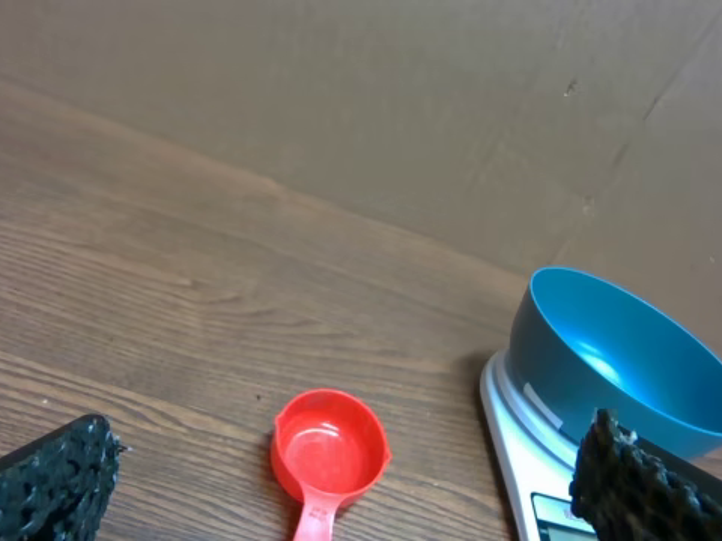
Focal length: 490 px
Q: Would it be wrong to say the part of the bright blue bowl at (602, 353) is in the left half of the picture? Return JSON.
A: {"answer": "yes"}
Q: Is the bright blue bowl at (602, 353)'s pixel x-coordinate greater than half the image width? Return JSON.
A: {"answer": "yes"}
